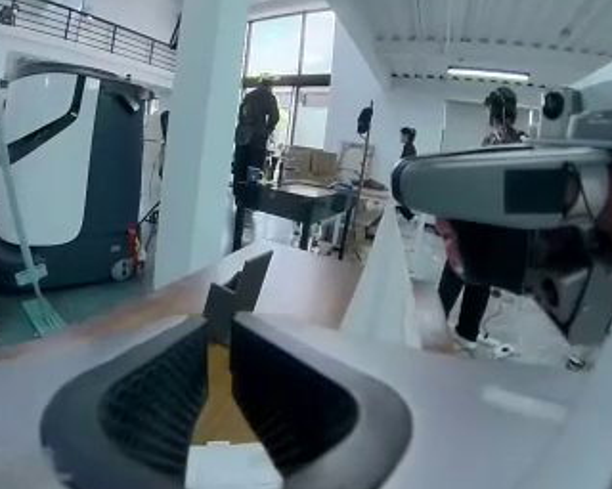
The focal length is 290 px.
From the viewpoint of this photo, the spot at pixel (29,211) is 79.6 centimeters away.
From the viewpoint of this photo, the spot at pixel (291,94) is 551.7 centimeters away.
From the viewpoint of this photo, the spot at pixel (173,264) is 119.7 centimeters away.
